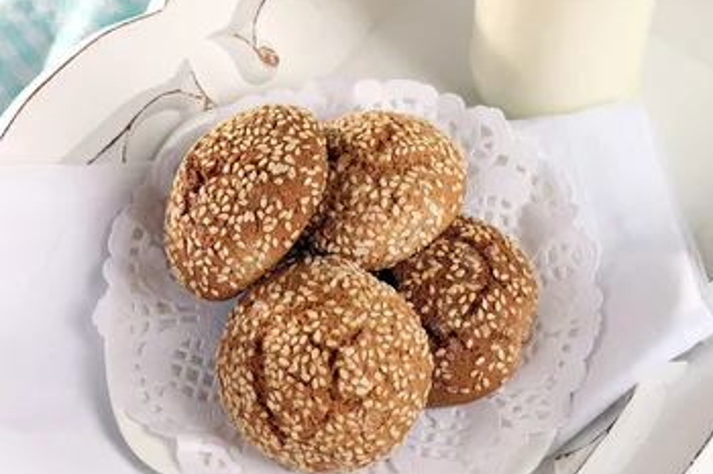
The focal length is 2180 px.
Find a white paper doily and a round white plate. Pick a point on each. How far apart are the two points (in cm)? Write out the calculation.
White paper doily: at (439, 438), depth ≈ 71.6 cm
Round white plate: at (170, 470), depth ≈ 70.4 cm
Offset in the image plane ≈ 8.8 cm
Depth offset = 71.6 - 70.4 = 1.2 cm
Total distance = √(offset in the image plane² + depth offset²) = √(8.8² + 1.2²) = 8.9 cm
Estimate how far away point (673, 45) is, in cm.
84.0
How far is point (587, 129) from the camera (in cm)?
78.3
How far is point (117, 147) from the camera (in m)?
0.773
